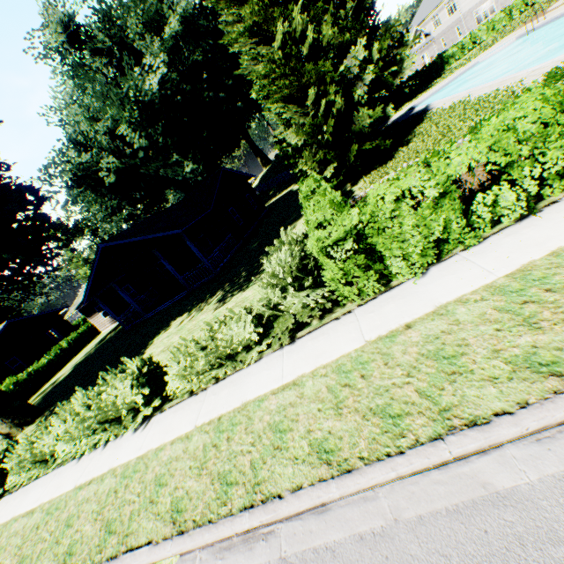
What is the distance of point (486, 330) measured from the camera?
3.71m

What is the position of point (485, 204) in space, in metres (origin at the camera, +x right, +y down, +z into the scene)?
(4.08, -1.55, 5.66)

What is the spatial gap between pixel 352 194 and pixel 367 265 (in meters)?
8.14

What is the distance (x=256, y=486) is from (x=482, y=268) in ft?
15.8

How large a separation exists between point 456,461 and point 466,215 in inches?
188

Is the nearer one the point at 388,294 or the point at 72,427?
the point at 388,294

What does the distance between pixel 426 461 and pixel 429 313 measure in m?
2.28

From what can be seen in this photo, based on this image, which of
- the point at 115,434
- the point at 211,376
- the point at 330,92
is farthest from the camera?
the point at 330,92

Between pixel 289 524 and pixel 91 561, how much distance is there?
386cm

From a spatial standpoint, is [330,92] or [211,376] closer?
[211,376]

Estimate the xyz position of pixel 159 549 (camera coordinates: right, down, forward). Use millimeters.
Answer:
(-1741, 3816, 4023)

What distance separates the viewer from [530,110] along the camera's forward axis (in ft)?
14.8

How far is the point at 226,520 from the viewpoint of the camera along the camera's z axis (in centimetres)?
376

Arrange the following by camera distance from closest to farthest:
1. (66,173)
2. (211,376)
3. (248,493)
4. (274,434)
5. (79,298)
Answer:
(248,493)
(274,434)
(211,376)
(66,173)
(79,298)

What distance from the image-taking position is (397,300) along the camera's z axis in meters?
5.28

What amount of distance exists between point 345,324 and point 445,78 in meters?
36.3

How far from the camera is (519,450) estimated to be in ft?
8.72

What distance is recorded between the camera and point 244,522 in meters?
3.59

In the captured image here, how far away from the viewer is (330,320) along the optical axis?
20.0 feet

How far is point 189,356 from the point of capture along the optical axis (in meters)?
7.21

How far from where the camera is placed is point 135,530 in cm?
461

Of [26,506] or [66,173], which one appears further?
[66,173]

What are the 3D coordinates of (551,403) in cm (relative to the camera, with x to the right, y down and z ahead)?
(258, 116, 270)
